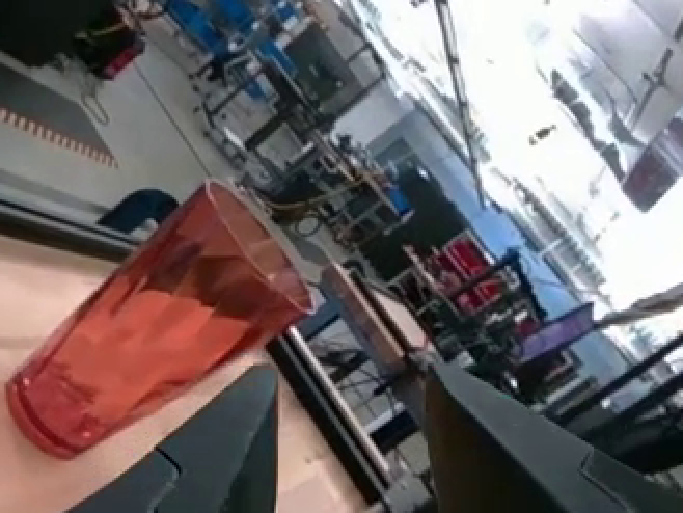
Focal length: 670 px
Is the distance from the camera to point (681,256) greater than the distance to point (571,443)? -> yes
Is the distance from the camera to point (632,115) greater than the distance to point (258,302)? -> yes
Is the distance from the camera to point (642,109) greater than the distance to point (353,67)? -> no
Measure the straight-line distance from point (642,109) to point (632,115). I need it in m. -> 0.11m
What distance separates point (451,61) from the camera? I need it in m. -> 5.50m
